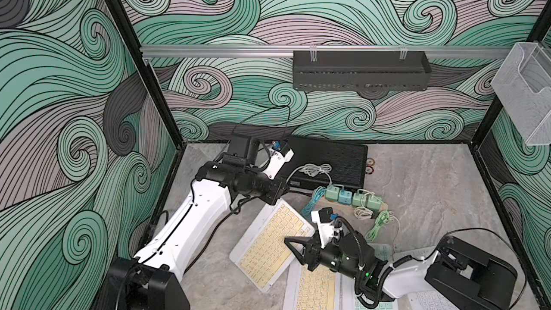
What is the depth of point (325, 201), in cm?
101.8
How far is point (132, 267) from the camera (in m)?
0.432
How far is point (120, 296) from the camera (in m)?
0.431
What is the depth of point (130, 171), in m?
0.967
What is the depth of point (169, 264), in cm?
44.1
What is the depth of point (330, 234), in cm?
75.2
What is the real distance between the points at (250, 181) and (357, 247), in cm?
26.5
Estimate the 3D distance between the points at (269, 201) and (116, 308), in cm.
35.8
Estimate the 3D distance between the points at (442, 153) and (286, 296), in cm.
78.1
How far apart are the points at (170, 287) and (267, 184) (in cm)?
33.5
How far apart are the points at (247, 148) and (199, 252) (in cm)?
45.8
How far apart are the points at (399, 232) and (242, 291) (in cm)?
50.1
